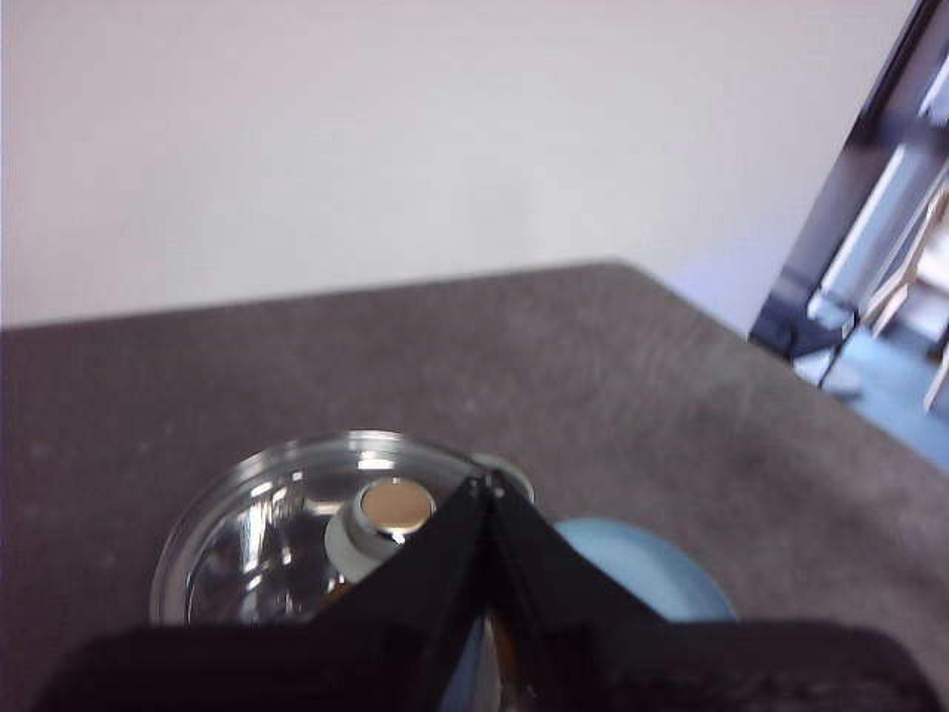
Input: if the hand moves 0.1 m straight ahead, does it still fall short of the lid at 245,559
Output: Yes.
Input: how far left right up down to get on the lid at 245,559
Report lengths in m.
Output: 0.143 left / 0.182 down
